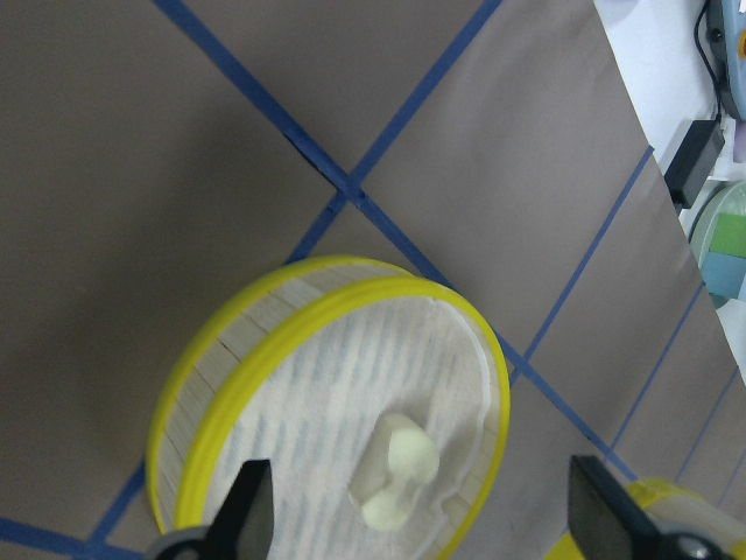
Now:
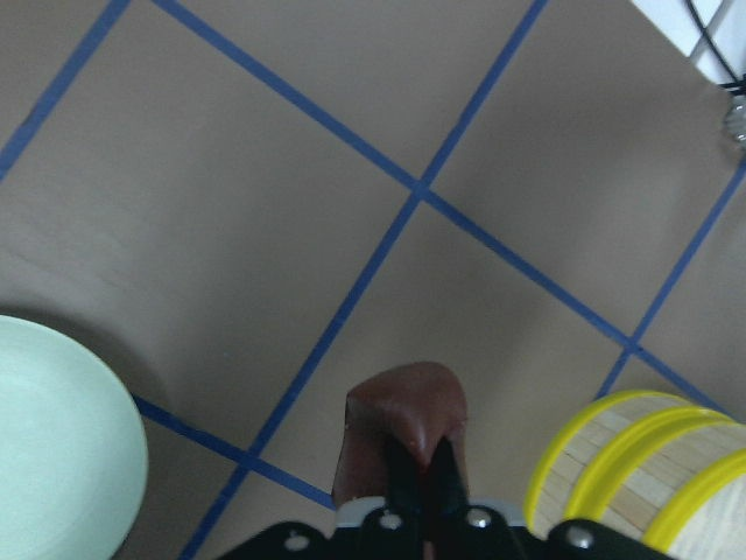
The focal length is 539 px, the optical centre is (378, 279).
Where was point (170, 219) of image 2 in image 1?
out of view
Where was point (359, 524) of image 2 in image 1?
on the gripper
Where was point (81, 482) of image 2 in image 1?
out of view
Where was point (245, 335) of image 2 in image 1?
out of view
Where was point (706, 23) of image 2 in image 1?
out of view
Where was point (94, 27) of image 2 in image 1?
out of view
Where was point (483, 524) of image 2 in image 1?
on the gripper
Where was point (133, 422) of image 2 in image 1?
out of view
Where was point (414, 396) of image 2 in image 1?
moved
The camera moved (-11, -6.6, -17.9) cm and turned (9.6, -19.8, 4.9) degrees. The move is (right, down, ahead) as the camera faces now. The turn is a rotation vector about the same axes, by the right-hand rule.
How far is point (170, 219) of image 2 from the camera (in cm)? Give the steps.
In image 1: out of view, so can't triangulate
Estimated depth ~ 37.4 cm
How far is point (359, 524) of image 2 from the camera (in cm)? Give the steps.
In image 1: it moves with the camera, so can't triangulate
Estimated depth ~ 11.9 cm
